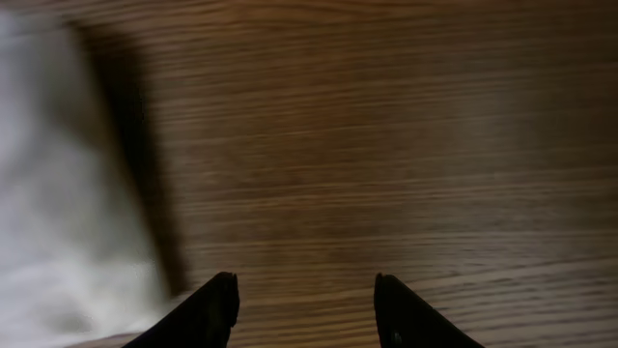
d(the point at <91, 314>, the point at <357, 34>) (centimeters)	17.7
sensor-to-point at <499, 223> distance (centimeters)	14.4
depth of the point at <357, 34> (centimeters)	12.8
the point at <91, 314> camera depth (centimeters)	14.8
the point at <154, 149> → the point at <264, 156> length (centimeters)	4.8
